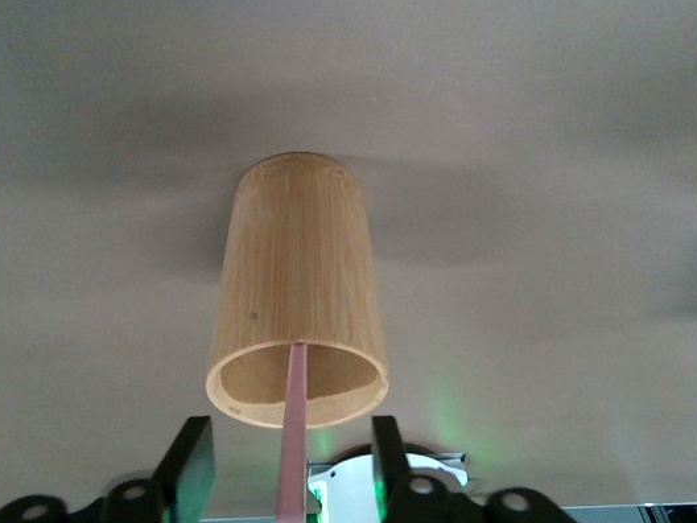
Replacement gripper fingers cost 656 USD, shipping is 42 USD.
Query: Need the closer of the spot at pixel (100,251) and the spot at pixel (285,291) to the camera.
Result: the spot at pixel (285,291)
Query: Is the spot at pixel (440,497) less than 0.2 metres out from the lens?
Result: yes
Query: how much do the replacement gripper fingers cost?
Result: The replacement gripper fingers cost 656 USD.
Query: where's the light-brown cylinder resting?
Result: It's on a plain grey surface.
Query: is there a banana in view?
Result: No, there's no banana in view.
Query: how far away is the brown cylindrical holder at (297,295) from the camera in this shot
Result: around 0.223 metres
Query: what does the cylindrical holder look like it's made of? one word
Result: Wood
Query: 0.07 metres: is the pale-pink chopstick at (291,443) farther than that from the camera?
Result: yes
